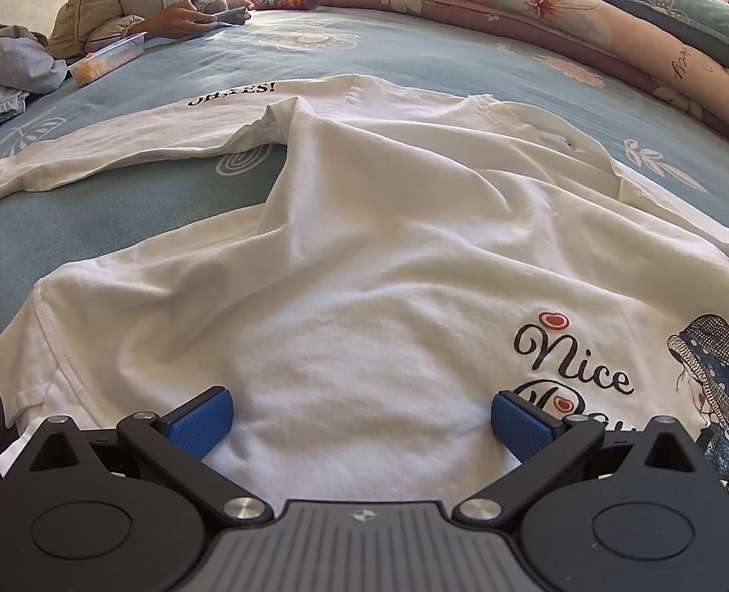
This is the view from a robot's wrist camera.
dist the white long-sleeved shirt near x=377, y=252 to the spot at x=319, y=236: 1.2 in
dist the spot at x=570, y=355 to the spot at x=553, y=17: 34.5 in
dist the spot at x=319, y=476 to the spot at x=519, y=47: 34.4 in
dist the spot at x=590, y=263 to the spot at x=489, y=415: 4.7 in
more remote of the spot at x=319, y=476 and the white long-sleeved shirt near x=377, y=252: the white long-sleeved shirt near x=377, y=252
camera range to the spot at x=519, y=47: 26.8 in
